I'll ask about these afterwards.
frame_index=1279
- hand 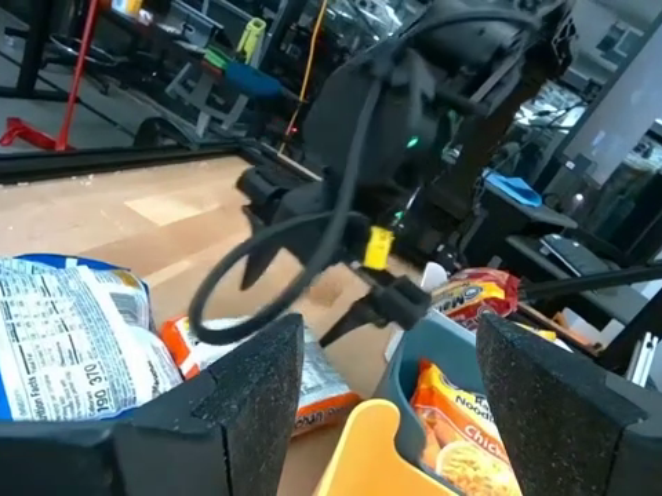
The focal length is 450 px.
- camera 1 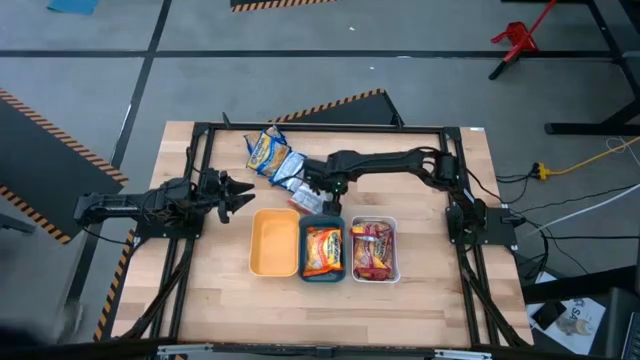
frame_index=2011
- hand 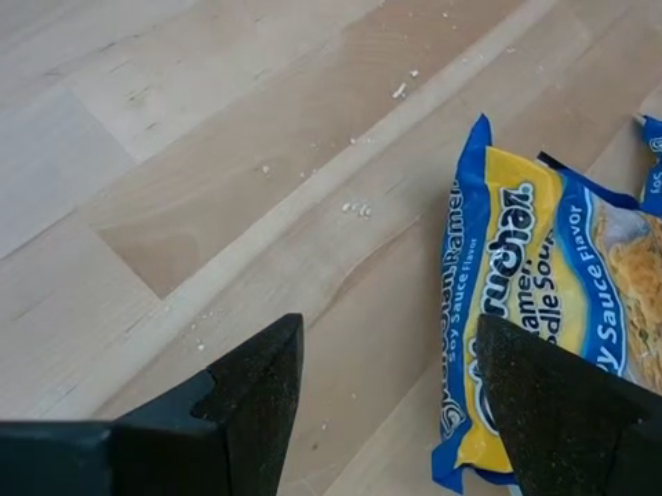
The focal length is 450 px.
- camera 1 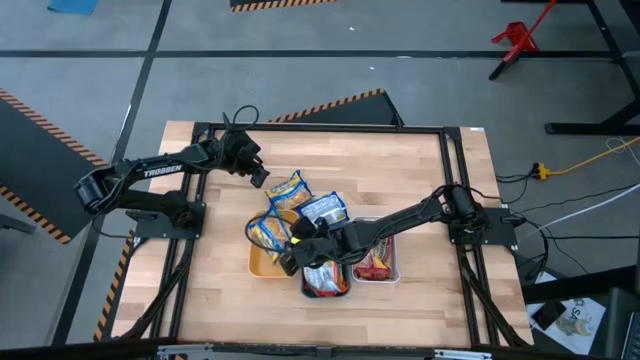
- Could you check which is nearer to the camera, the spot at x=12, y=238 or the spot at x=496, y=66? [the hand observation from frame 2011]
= spot at x=12, y=238
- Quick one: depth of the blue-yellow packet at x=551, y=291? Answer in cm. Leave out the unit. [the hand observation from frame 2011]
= 17.7
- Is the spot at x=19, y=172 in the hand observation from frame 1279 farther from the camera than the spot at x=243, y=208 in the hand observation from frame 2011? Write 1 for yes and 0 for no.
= 1
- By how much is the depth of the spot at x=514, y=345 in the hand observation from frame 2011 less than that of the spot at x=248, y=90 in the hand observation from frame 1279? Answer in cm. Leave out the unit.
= 199.0
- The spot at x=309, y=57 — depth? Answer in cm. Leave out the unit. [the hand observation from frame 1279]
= 307.5
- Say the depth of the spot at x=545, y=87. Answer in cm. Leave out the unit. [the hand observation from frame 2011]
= 25.7
